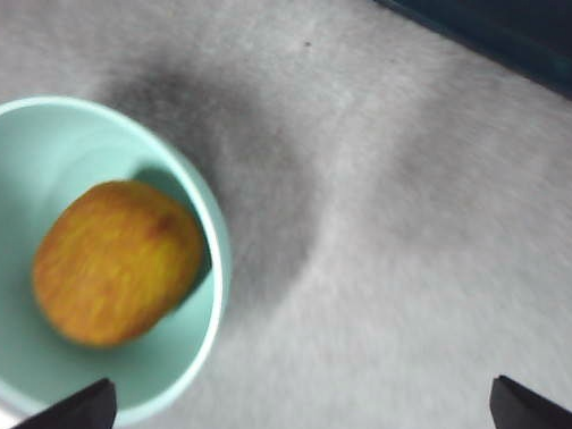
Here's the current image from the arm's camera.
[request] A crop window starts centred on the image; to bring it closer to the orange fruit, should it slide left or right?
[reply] left
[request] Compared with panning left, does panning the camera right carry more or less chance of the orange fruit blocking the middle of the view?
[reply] less
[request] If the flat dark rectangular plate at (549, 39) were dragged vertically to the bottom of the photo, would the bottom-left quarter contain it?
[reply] no
